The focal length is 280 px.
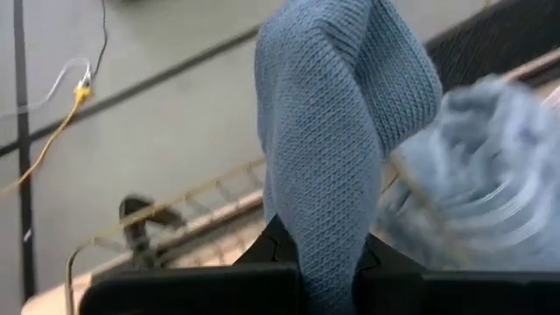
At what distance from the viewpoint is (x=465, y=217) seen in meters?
0.184

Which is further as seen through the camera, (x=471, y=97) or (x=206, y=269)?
(x=471, y=97)

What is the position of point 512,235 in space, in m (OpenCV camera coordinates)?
(0.139, 0.046, 0.169)

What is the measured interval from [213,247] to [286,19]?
0.314 metres

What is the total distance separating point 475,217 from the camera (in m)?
0.179

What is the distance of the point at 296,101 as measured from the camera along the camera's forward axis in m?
0.067

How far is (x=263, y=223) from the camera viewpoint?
0.341 meters

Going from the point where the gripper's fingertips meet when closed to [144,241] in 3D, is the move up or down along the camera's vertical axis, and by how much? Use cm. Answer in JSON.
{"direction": "down", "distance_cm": 7.6}

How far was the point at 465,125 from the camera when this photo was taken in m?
0.254

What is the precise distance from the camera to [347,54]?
0.069 m

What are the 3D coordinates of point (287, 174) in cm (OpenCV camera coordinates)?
(0.1, 0.3, 7.0)

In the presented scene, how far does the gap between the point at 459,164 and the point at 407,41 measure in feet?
0.632

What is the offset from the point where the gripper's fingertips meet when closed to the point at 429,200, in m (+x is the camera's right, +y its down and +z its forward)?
(0.103, 0.012, 0.107)

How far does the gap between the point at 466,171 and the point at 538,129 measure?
0.051 meters

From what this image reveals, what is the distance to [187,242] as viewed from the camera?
332 millimetres

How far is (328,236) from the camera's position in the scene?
0.212ft

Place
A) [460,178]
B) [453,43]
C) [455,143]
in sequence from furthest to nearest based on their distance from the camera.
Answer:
[453,43] > [455,143] > [460,178]

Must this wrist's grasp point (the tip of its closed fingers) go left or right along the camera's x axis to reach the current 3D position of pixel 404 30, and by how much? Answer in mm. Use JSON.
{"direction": "right", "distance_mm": 22}

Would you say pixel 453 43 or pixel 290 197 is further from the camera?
pixel 453 43

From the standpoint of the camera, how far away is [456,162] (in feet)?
0.761

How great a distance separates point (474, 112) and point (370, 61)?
0.769 feet

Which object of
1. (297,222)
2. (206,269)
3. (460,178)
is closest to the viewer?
(206,269)

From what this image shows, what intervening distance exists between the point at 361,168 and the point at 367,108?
18mm

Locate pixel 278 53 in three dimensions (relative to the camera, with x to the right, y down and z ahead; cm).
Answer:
(-0.1, -2.8, 7.3)

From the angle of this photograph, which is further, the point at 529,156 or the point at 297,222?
the point at 529,156

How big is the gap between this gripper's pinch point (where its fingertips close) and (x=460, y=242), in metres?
0.146
